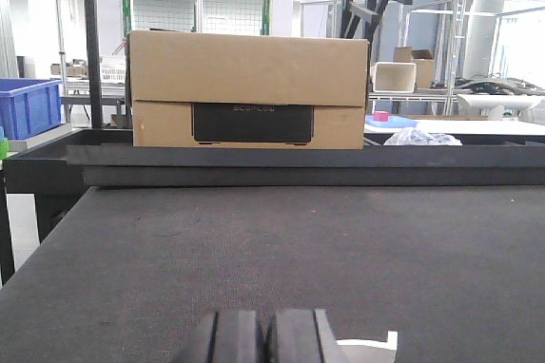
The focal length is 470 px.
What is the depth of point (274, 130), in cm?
92.7
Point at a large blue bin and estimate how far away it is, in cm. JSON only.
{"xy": [23, 105], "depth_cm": 140.4}
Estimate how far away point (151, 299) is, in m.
0.486
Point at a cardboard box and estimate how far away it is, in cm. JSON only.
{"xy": [217, 90], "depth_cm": 89.3}
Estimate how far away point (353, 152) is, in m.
0.934
